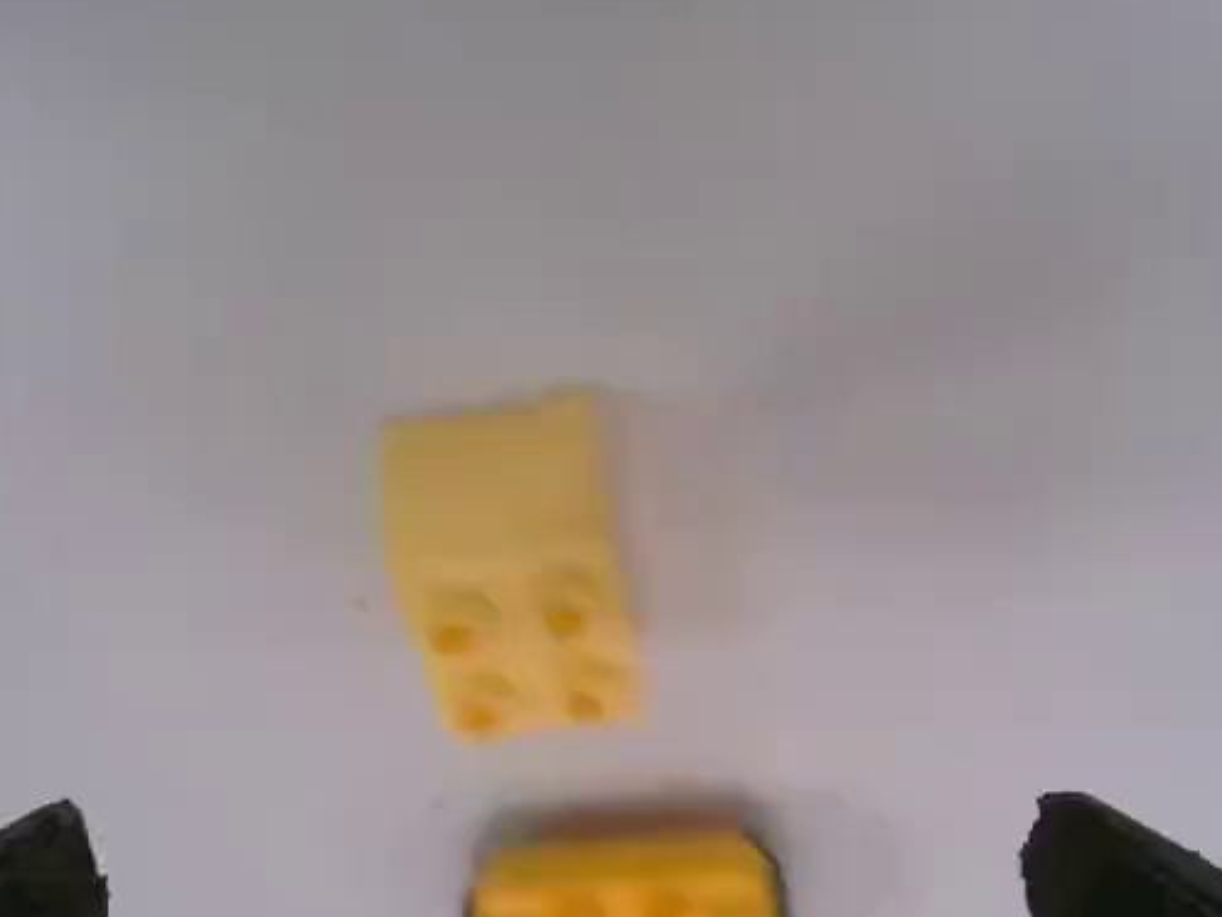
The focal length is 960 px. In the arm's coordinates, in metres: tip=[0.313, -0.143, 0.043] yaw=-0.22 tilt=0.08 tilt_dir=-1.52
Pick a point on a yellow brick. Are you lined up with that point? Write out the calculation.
Yellow brick: pixel (505, 556)
Going straight down, the gripper lands at: (558, 569)
Error right in the image: about -0.008 m
Error up in the image: about 0.002 m
Image right, in the arm's axes = (cos(yaw), sin(yaw)) = (cos(-0.22), sin(-0.22)) = (0.976, -0.218)
Image up, in the arm's axes = (-sin(yaw), cos(yaw)) = (0.218, 0.976)
Move = error right * image right + error up * image up = -0.008 * (0.976, -0.218) + 0.002 * (0.218, 0.976) = (-0.007, 0.004) m
Target = tip + move = (0.313, -0.143) + (-0.007, 0.004) = (0.306, -0.139) m
Length of the move = sqrt((-0.007)^2 + 0.004^2) = 0.008 m
Lined up (within 0.02 m)? 0.008 < 0.02, so yes
